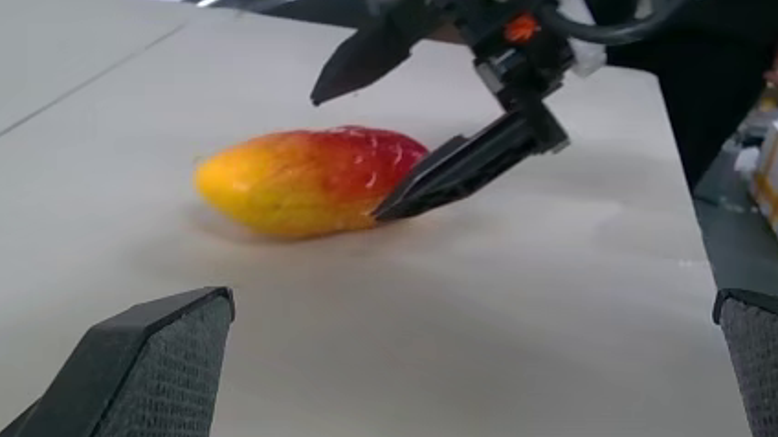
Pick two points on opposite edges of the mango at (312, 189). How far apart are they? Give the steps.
Physical size ~ 4.8 cm
Edges: (307, 131), (317, 235)
Size in the image = sqrt((317 - 307)**2 + (235 - 131)**2) = 104 px
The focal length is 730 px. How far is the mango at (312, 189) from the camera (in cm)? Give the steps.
Distance = focal length * physical size / size in the image = 730 * 4.8 / 104 = 33.7 cm
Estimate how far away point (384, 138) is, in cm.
35.3
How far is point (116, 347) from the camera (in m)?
0.074
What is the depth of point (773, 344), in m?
0.089
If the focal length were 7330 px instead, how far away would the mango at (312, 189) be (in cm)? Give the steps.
Distance = focal length * physical size / size in the image = 7330 * 4.8 / 104 = 338.3 cm
